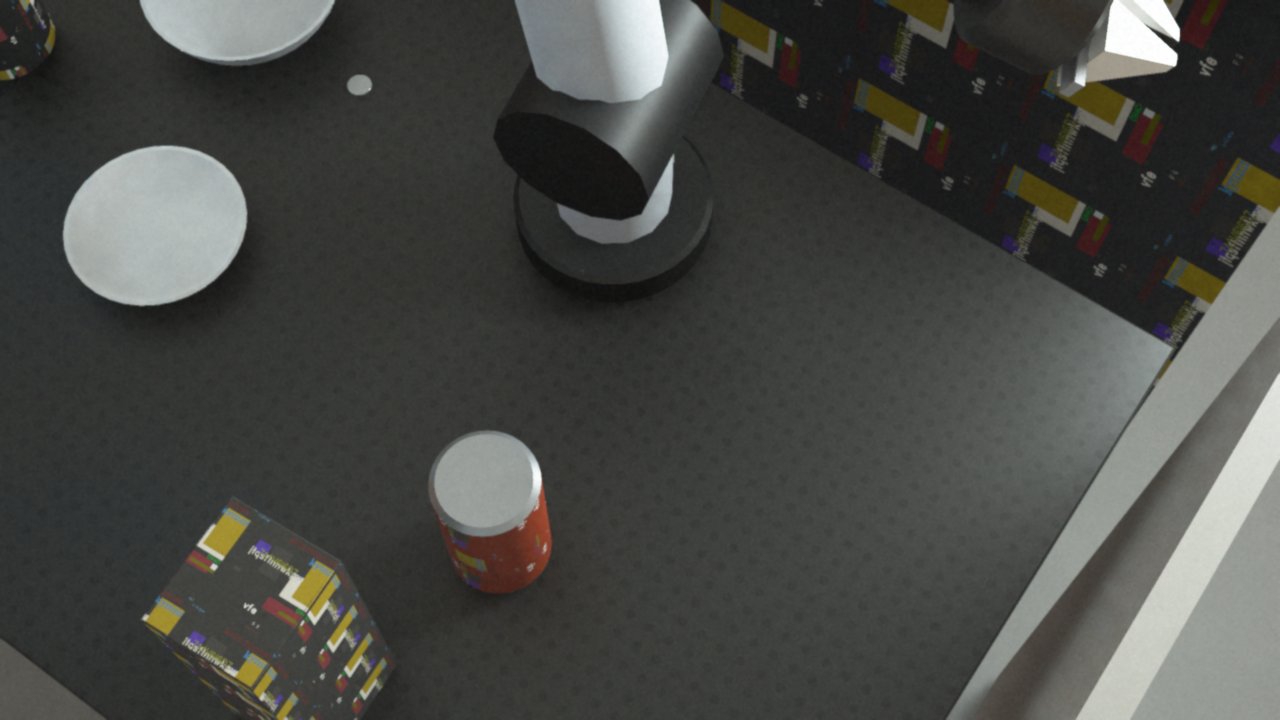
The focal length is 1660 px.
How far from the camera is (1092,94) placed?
49.40 inches

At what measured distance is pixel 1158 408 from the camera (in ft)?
6.723

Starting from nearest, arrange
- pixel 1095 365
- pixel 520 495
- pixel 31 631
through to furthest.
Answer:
1. pixel 520 495
2. pixel 31 631
3. pixel 1095 365

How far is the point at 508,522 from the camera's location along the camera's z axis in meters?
0.958

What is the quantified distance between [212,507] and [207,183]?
24.0 cm

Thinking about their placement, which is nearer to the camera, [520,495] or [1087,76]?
[1087,76]

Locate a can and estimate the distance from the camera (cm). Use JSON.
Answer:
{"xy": [491, 510], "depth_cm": 96.1}

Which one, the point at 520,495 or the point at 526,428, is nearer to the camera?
the point at 520,495

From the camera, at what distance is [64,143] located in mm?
1209

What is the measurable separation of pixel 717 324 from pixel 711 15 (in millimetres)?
443

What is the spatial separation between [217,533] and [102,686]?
0.245 m

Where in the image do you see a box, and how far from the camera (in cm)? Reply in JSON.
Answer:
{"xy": [271, 623], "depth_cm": 84.1}

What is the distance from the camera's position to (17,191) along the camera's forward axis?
119.2cm

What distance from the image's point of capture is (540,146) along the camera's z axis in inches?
39.89

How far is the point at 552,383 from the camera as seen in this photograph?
1128 millimetres

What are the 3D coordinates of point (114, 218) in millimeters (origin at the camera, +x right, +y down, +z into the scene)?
(-372, -100, 1175)

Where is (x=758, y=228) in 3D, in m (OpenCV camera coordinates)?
(0.084, -0.093, 1.177)

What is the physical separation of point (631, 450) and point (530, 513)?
15.6 cm

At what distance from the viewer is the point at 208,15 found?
4.103 feet
